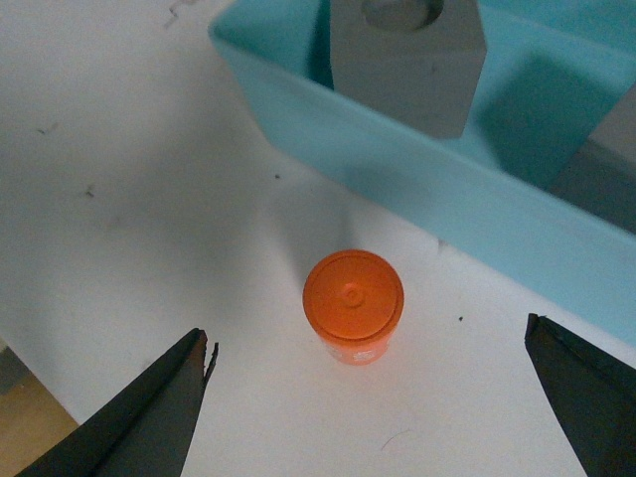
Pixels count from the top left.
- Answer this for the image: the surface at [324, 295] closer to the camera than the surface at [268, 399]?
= Yes
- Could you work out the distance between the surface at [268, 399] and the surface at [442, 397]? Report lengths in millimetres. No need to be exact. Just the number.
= 104
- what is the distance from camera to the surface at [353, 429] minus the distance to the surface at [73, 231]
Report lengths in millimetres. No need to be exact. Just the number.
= -72
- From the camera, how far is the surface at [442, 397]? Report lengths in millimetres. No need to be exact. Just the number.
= 231
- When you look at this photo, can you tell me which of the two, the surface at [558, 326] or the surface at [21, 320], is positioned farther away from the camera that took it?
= surface at [21, 320]
